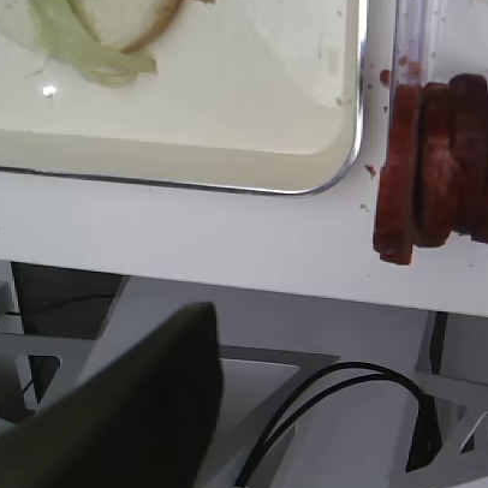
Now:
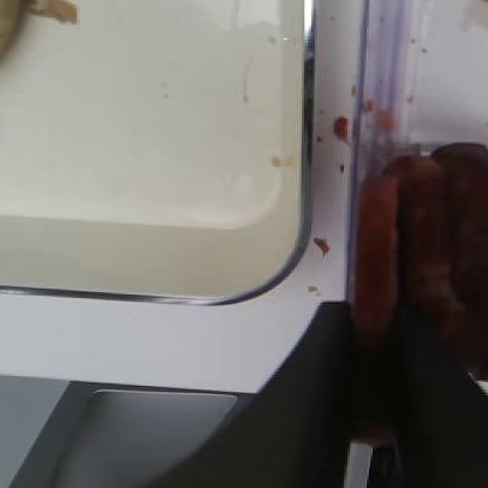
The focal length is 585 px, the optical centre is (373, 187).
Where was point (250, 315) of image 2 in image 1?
[317, 226]
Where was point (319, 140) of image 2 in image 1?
[370, 86]
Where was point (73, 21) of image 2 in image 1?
[213, 2]
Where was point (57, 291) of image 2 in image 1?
[189, 185]
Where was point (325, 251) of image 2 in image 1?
[372, 175]
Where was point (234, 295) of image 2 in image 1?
[309, 190]
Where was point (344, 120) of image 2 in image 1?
[387, 72]
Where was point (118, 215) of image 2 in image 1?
[229, 143]
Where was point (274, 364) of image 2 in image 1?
[333, 269]
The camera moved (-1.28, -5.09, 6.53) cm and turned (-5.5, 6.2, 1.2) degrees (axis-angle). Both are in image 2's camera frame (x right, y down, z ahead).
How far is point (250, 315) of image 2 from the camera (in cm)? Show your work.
Match in image 1: (317, 226)
Lens distortion: small
With the camera's turn undone = (317, 226) rotated by (5.5, -6.2, -1.2) degrees = (253, 172)
Disparity in y = 172 - 315 = -143 px
Pixels from centre = 172 - 187 = -15 px
Depth = (focal length · move down - pixels from centre · move ahead) / disparity = (585 · (-5.09) - (-15) · 6.53) / (-143) = (-2977.65 - (-97.95)) / (-143) = -2879.7 / (-143) = 20.1 cm
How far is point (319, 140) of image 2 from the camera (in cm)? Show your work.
Match in image 1: (370, 86)
Lens distortion: small
With the camera's turn undone = (370, 86) rotated by (5.5, -6.2, -1.2) degrees = (303, 27)
Disparity in y = 27 - 140 = -113 px
Pixels from centre = 27 - 187 = -160 px
Depth = (focal length · move down - pixels from centre · move ahead) / disparity = (585 · (-5.09) - (-160) · 6.53) / (-113) = (-2977.65 - (-1044.8)) / (-113) = -1932.85 / (-113) = 17.1 cm
